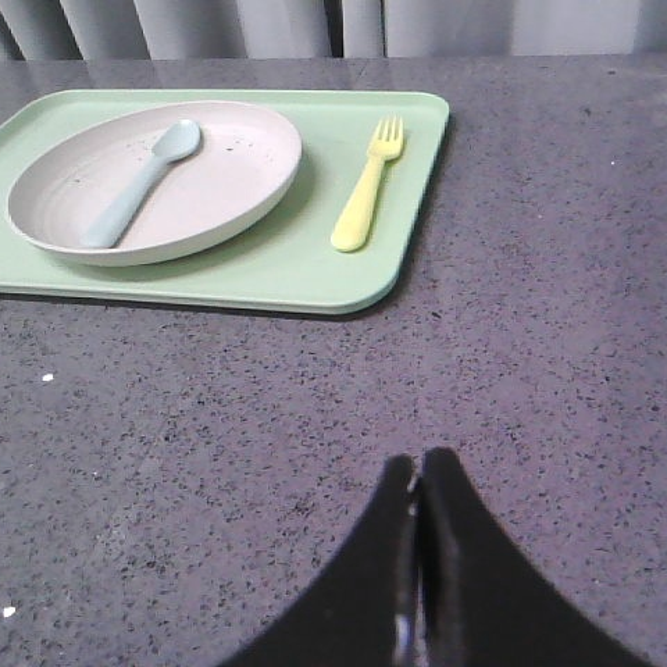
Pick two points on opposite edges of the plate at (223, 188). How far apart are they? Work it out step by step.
Real size ≈ 19.1 cm
Edge pixels: (8, 222), (301, 148)
Size in pixels = sqrt((301 - 8)^2 + (222 - 148)^2) = 302 px
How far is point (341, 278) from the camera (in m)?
0.407
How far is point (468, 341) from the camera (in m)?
0.365
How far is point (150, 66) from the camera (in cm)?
67.8
